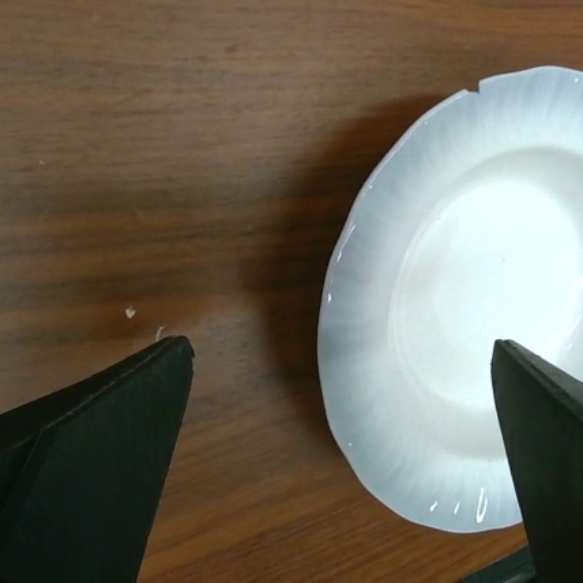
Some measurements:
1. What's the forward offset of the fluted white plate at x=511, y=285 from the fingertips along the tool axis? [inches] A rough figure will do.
3
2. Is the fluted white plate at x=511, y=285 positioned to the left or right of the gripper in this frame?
right
